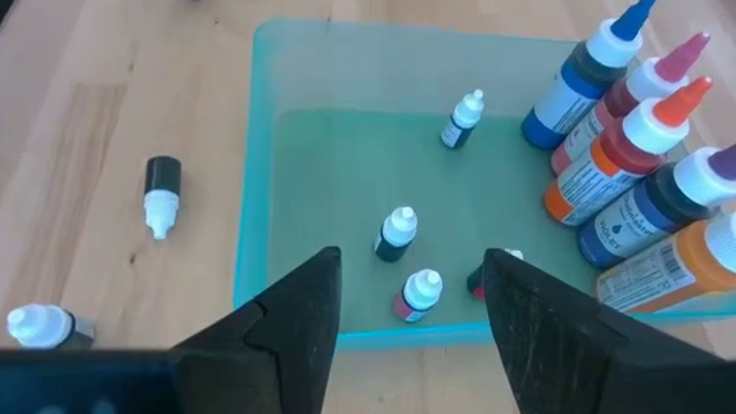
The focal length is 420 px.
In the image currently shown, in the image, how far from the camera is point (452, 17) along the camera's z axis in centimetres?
37.9

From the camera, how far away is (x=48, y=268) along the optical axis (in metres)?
0.220

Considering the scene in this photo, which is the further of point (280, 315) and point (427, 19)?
point (427, 19)

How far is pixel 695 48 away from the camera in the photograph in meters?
0.208

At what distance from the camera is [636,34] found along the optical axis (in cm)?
23.6

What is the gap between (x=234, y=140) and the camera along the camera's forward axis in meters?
0.276

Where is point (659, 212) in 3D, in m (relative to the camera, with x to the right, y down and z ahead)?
(0.153, 0.003, 0.214)

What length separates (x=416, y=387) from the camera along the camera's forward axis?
0.219 meters

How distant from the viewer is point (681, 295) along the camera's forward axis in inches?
8.03

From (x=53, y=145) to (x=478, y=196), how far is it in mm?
272

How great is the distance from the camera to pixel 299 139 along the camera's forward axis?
0.934ft

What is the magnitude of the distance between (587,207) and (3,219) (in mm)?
339

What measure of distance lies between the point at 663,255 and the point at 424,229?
0.128 metres

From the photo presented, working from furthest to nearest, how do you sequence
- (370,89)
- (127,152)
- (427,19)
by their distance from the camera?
(427,19) → (370,89) → (127,152)

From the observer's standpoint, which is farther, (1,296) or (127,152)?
(127,152)

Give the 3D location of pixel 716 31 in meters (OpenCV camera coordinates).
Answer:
(0.379, -0.191, 0.441)

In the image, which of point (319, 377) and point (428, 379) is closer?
point (319, 377)

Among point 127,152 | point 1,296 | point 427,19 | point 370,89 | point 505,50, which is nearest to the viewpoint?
point 1,296

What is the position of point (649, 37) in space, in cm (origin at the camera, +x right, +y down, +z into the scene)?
(28.8, -17.3, 41.5)

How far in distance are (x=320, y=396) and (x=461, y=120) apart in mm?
230

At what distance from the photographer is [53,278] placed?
0.714 ft

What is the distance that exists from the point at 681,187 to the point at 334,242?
0.186 metres

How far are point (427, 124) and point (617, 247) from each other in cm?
15.0
